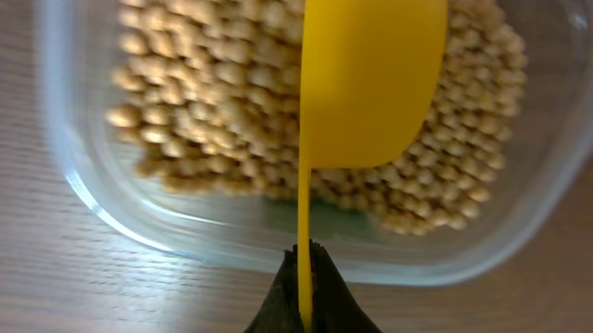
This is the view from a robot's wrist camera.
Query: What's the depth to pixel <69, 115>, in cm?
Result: 14.0 cm
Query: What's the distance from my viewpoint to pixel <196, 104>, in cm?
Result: 11.1 cm
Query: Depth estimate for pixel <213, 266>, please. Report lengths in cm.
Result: 18.4 cm
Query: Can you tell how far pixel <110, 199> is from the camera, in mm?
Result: 158 mm
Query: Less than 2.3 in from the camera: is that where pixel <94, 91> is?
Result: no
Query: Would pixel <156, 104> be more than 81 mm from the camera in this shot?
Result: yes
